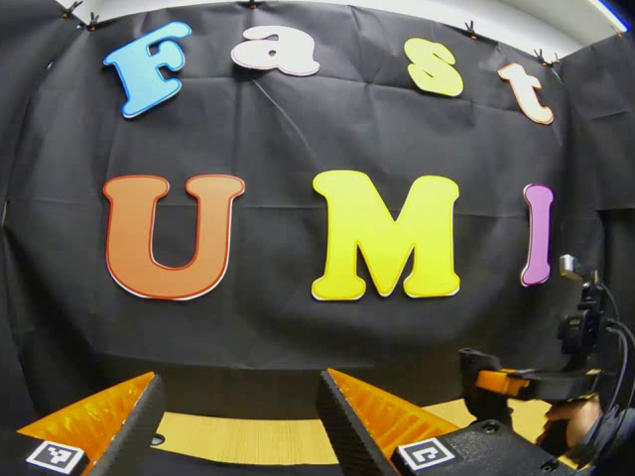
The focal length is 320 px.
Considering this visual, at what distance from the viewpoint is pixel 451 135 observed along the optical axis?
2.451ft

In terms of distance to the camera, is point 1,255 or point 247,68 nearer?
point 1,255

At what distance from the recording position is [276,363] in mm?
599

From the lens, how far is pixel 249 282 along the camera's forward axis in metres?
0.613

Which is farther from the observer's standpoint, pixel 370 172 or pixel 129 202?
pixel 370 172

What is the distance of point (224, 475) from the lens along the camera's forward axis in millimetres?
366

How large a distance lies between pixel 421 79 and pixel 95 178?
87.7 cm

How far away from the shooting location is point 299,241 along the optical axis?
0.642 m

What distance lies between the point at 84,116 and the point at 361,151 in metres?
0.670

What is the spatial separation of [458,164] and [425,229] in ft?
0.746

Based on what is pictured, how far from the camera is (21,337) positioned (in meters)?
0.446

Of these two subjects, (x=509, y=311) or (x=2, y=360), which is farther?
(x=509, y=311)

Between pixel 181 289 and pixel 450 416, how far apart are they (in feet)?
2.446

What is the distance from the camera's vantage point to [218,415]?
591 mm

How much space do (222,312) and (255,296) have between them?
7.7 cm

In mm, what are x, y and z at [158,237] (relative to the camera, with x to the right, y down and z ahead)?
(-322, -3, 587)

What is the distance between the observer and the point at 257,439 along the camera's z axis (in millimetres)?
519

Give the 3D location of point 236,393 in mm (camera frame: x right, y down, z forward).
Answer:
(-157, 380, 590)

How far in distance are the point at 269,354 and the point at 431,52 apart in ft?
3.375

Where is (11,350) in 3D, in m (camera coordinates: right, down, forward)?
(-0.659, 0.290, 0.411)

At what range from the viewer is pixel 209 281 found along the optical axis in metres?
0.599
